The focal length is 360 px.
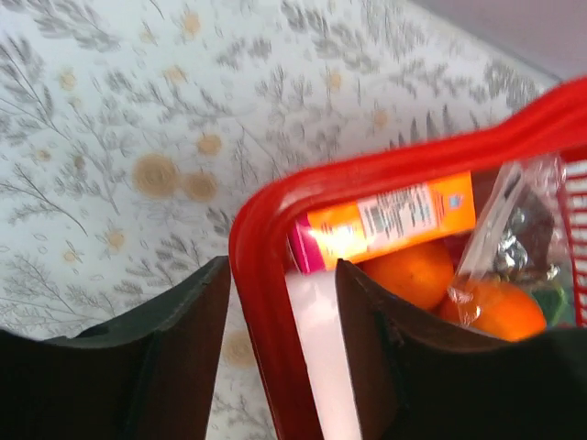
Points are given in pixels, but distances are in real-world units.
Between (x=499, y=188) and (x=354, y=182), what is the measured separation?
13.4 centimetres

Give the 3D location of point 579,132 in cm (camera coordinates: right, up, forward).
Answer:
(18.6, 5.8, 22.6)

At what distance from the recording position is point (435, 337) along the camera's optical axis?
6.9 cm

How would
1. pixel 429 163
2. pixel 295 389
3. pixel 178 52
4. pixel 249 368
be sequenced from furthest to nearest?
1. pixel 249 368
2. pixel 178 52
3. pixel 429 163
4. pixel 295 389

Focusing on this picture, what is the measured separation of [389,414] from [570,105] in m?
0.243

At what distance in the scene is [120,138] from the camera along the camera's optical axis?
313 millimetres

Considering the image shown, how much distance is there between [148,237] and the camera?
32.5 centimetres

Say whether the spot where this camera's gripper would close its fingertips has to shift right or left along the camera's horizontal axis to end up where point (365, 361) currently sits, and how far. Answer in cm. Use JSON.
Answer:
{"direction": "right", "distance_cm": 2.3}

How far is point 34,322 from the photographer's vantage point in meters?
0.315

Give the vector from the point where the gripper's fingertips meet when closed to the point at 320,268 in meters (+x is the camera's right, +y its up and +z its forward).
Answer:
(0.024, -0.011, 0.085)

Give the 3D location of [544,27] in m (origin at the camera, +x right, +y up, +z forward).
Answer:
(0.252, 0.192, 0.347)

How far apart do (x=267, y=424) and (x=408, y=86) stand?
36.9cm

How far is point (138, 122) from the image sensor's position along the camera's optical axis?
0.314 meters

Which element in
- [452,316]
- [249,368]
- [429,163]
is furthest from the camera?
[249,368]

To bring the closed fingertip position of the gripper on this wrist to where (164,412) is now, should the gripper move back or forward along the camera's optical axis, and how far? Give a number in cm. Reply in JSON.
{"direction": "back", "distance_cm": 7.7}

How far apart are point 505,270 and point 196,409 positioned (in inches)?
11.32

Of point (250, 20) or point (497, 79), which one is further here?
point (497, 79)

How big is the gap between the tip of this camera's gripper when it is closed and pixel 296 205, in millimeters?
47

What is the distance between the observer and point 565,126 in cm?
22.3

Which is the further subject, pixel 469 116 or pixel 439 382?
pixel 469 116

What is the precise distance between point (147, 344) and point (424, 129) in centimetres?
35.8

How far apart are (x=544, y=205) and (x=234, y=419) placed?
0.344 meters

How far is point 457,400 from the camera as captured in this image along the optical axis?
0.171 ft

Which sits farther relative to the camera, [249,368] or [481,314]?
[249,368]

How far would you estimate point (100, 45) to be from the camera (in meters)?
0.303

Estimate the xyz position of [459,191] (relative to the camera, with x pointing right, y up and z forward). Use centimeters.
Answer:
(11.8, 2.2, 24.5)

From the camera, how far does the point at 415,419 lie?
6.6cm
